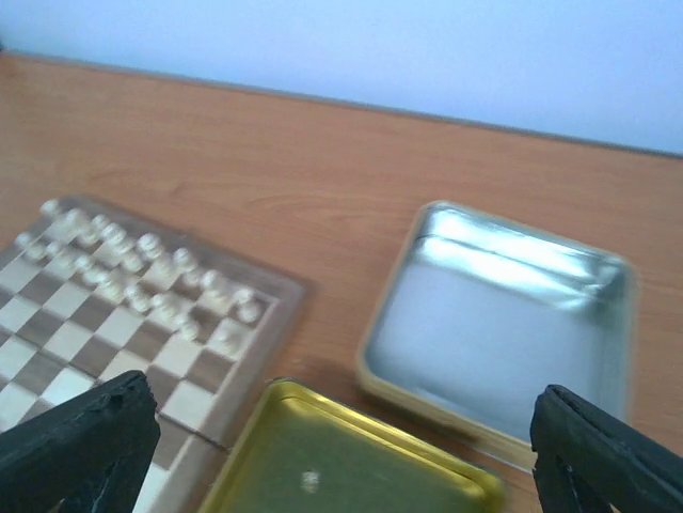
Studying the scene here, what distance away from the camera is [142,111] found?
1.845 ft

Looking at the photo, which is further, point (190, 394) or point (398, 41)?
point (398, 41)

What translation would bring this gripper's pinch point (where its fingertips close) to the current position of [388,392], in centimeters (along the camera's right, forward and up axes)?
(3.3, 20.2, -6.6)

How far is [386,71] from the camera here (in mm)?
546

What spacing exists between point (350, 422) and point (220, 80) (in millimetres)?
537

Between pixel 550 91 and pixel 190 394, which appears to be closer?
pixel 190 394

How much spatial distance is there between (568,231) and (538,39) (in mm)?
220

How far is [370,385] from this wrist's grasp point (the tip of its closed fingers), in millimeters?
212

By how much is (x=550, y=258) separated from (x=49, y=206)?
0.469 meters

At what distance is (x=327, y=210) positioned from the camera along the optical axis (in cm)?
45.6

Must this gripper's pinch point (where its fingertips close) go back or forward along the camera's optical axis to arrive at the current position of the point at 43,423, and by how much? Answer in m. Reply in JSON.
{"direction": "back", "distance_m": 0.031}

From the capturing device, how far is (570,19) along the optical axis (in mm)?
440

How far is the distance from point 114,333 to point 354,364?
0.666 feet

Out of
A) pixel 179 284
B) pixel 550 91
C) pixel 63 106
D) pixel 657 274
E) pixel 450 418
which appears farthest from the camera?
pixel 63 106

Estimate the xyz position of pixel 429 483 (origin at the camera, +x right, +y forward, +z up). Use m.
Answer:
(0.064, 0.300, -0.166)

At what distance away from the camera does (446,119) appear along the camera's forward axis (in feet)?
1.892

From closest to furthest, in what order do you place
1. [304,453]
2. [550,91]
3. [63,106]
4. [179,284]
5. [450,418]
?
1. [450,418]
2. [304,453]
3. [179,284]
4. [550,91]
5. [63,106]

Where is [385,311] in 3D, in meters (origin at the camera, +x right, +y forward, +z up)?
(0.041, 0.381, -0.052)

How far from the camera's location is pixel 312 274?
0.409m

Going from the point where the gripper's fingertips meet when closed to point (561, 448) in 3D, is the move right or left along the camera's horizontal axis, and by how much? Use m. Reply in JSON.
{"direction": "right", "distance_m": 0.042}

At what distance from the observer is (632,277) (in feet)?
1.096

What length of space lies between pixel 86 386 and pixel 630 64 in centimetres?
62.2

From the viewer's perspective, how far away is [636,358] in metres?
0.354

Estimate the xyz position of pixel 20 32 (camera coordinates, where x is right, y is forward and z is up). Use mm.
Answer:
(-511, 661, 354)

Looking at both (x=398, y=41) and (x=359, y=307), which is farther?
(x=398, y=41)

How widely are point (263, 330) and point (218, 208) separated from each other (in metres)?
0.173

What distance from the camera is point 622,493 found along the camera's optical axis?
0.064 metres
